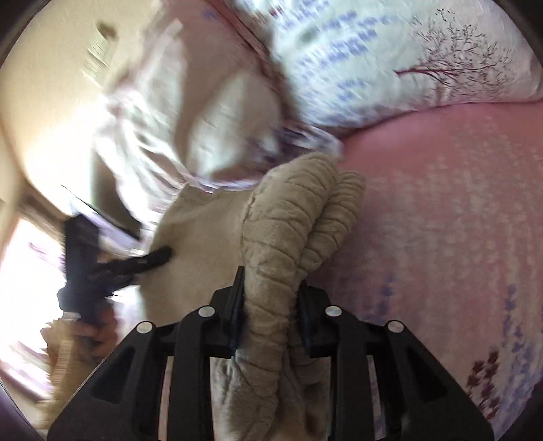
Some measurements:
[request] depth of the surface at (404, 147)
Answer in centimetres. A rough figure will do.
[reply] roughly 15 centimeters
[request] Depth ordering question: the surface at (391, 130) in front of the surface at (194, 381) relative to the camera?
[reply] no
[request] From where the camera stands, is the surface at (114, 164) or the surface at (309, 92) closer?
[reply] the surface at (309, 92)
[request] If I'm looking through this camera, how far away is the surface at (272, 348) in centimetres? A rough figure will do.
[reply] roughly 8 centimeters
